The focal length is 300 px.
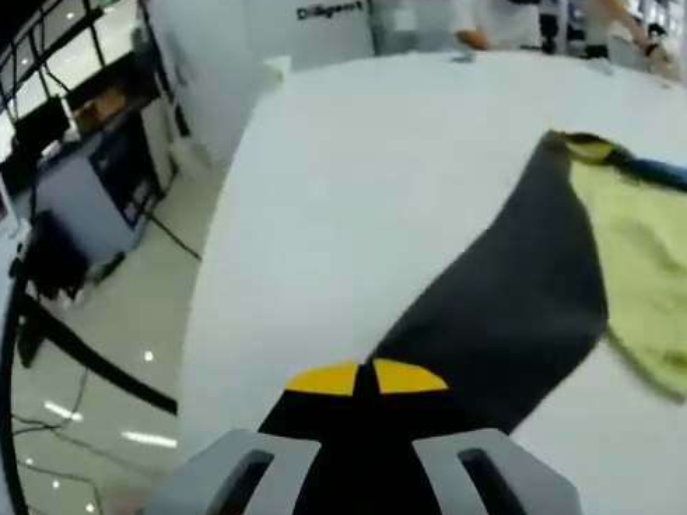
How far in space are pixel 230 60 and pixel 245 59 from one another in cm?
11.9

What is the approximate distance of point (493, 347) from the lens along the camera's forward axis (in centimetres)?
14.7

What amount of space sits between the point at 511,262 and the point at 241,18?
91.82 inches

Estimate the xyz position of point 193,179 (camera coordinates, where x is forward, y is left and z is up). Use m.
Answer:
(2.066, 1.179, 0.580)

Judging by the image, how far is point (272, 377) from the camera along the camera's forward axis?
0.184 meters

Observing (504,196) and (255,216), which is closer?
(504,196)

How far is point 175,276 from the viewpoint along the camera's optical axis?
139.6cm

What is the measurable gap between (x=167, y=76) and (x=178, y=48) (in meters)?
0.263

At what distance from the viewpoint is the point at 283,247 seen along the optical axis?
263mm

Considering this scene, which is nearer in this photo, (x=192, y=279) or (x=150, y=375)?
(x=150, y=375)

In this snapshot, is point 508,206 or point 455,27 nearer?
point 508,206

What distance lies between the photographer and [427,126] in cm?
37.5

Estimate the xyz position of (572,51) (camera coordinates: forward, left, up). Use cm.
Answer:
(144.0, -188.7, 165.3)

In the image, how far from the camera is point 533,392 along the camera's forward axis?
13.4 centimetres

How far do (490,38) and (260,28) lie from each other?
1.767 meters

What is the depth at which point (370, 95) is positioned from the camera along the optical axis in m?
0.493

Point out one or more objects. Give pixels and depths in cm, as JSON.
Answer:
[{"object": "dark grey sleeve", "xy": [522, 315], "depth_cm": 15.8}]

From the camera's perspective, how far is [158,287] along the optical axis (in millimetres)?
1362
